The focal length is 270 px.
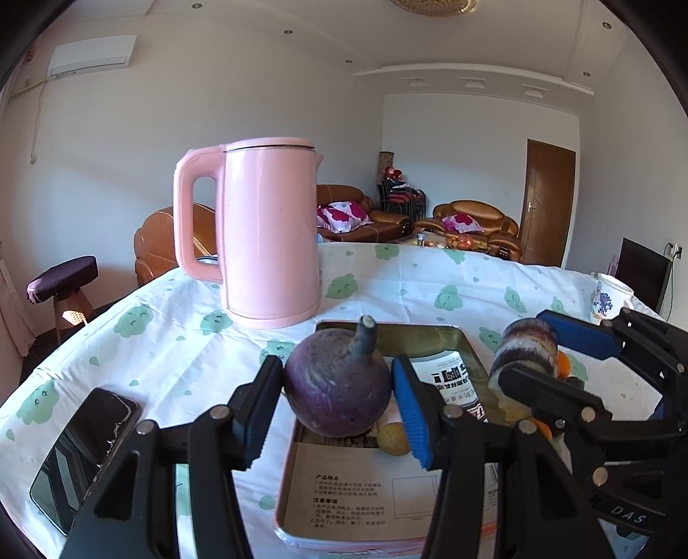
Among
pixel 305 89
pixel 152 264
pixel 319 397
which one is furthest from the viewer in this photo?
pixel 305 89

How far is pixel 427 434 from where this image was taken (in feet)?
0.22

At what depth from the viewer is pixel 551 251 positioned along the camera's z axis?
3099 millimetres

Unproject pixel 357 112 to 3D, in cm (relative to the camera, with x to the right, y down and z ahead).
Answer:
(33.3, -285.7, 342.1)

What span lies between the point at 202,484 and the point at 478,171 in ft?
14.89

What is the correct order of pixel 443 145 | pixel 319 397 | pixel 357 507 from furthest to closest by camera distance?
pixel 443 145 > pixel 357 507 > pixel 319 397

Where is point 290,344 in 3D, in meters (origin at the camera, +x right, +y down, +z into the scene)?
(-0.053, 0.057, 0.292)

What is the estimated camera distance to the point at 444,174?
147.82 inches

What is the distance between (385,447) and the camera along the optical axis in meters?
0.16

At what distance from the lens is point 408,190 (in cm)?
380.3

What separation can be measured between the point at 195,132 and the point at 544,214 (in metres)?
4.68

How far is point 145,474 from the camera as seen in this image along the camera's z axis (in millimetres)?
43

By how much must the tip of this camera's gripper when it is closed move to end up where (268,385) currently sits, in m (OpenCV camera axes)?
(-0.026, -0.001, -0.038)

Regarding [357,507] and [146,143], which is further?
[146,143]

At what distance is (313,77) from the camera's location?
2539mm

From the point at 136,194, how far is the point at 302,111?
2184 millimetres

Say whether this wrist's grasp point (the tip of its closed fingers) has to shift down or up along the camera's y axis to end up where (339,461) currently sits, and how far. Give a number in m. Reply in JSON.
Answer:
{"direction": "down", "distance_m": 0.083}

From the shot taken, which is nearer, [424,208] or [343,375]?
[343,375]

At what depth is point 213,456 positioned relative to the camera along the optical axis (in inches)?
2.15

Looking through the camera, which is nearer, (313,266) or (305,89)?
(313,266)

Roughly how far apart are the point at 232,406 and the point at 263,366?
25 mm

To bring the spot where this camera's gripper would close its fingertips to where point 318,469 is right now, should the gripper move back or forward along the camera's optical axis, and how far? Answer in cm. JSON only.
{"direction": "forward", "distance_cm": 2.1}

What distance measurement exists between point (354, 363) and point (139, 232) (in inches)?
75.63

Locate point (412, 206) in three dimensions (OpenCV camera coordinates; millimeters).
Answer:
(1172, -1357, 3798)

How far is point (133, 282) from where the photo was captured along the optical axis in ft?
5.73

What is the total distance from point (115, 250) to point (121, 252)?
5.4 centimetres

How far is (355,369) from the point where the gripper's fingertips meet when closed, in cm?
3.2
